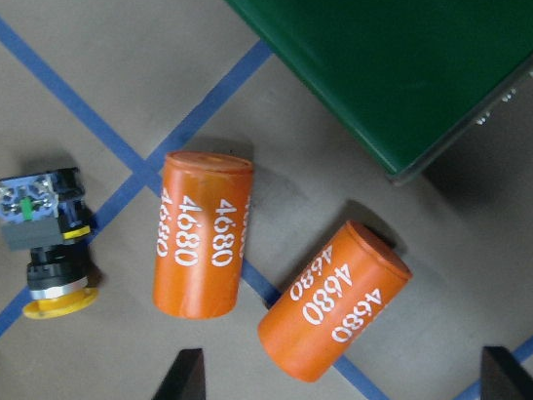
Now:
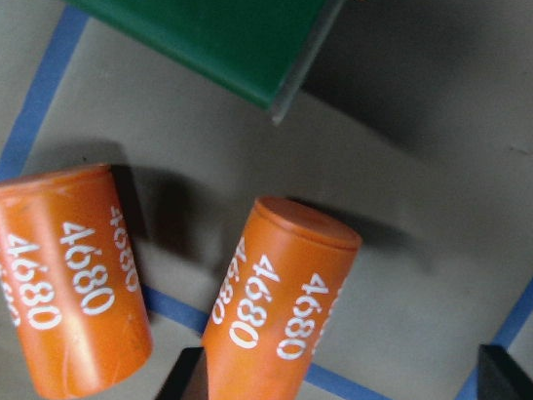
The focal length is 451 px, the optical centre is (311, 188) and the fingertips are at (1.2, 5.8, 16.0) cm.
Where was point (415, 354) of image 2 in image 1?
[418, 370]
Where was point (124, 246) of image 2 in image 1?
[246, 224]
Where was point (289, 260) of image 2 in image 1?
[363, 273]
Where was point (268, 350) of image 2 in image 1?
[326, 330]
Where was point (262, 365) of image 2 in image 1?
[318, 339]
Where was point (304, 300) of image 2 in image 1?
[363, 304]
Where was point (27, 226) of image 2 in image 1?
[199, 194]
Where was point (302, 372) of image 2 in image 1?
[339, 354]
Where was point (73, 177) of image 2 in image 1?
[237, 169]
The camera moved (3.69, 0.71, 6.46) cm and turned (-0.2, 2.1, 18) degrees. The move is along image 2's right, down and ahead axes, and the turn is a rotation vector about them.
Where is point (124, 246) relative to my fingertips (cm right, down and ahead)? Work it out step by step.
Same point in image 1: (246, 224)
Lens distortion: small
Without the rotation = (246, 224) rotated by (0.2, -2.1, -18) degrees = (244, 244)
Disparity in x = 244 - 124 = 120 px
Pixels from centre = 244 - 311 = -67 px
Depth = (focal length * move right - pixels from centre * move ahead) / disparity = (451 * 3.69 - (-67) * 6.46) / 120 = (1664.19 - (-432.82)) / 120 = 2097.01 / 120 = 17.5 cm
Right of the camera = (x - centre x) * depth / focal length = (124 - 311) * 17.5 / 451 = -7.3 cm
Down from the camera = (y - centre y) * depth / focal length = (246 - 188) * 17.5 / 451 = 2.3 cm
From the fingertips = (right, down, depth) - fingertips = (-7.3, 2.3, 17.5) - (1.2, 5.8, 16.0) = (-8.5, -3.5, 1.5) cm
Is that point where the fingertips would close? no
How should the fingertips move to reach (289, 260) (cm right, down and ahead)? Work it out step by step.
Same point in image 1: (363, 273)
Lens distortion: small
Without the rotation = (363, 273) rotated by (0.2, -2.1, -18) degrees = (370, 253)
Disparity in x = 370 - 289 = 81 px
Pixels from centre = 370 - 311 = 59 px
Depth = (focal length * move right - pixels from centre * move ahead) / disparity = (451 * 3.69 - 59 * 6.46) / 81 = (1664.19 - 381.14) / 81 = 1283.05 / 81 = 15.8 cm
Right of the camera = (x - centre x) * depth / focal length = (289 - 311) * 15.8 / 451 = -0.8 cm
Down from the camera = (y - centre y) * depth / focal length = (260 - 188) * 15.8 / 451 = 2.5 cm
From the fingertips = (right, down, depth) - fingertips = (-0.8, 2.5, 15.8) - (1.2, 5.8, 16.0) = (-2.0, -3.3, -0.2) cm
Is that point where the fingertips would close? no
